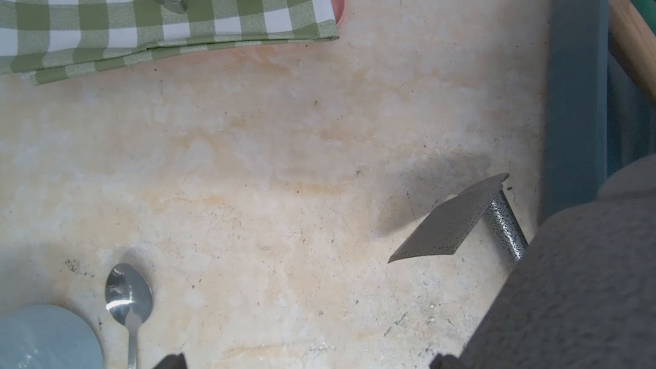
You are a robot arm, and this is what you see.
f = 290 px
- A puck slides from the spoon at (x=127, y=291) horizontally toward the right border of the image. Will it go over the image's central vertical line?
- Yes.
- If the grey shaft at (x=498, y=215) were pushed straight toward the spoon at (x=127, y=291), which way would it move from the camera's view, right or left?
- Left.
